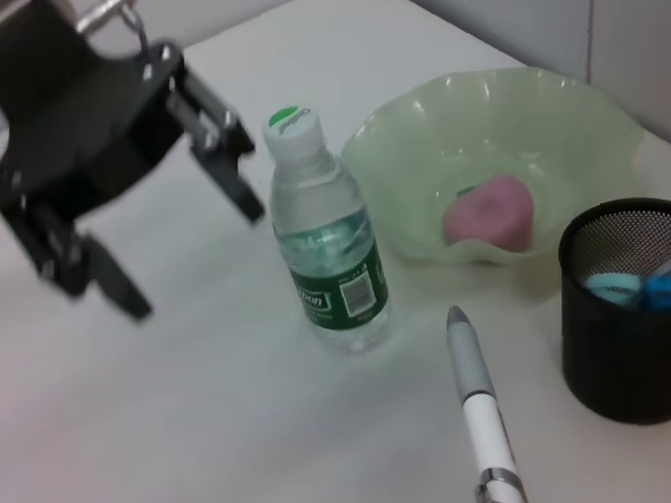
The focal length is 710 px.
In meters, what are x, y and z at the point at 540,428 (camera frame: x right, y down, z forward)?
(0.122, 0.105, 0.427)

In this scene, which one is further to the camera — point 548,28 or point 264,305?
point 548,28

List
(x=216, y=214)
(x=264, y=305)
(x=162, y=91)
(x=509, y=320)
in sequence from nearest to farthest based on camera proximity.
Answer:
(x=162, y=91) → (x=509, y=320) → (x=264, y=305) → (x=216, y=214)

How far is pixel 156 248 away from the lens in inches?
24.37

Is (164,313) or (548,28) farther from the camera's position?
(548,28)

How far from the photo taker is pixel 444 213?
1.720 feet

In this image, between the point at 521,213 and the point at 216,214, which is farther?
the point at 216,214

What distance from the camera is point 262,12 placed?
90.2 centimetres

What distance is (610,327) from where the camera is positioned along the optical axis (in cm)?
35.9

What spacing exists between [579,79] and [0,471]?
0.562 metres

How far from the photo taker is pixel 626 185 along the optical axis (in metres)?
0.497

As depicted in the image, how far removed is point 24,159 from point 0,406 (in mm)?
280

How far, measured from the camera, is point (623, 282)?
34.7 centimetres

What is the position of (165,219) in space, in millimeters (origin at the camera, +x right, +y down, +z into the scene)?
(-152, -29, 646)

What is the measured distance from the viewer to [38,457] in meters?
0.491

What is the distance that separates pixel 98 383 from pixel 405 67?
0.432 m

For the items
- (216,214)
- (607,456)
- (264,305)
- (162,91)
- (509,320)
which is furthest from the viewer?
(216,214)

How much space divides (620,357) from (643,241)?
0.076 metres

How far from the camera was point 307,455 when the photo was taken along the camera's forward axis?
0.447m

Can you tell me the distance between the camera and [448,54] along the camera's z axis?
0.738 metres

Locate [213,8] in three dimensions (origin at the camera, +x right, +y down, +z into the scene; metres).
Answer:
(-0.149, -0.296, 0.874)

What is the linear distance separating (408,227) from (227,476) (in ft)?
0.762

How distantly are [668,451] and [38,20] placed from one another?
391mm
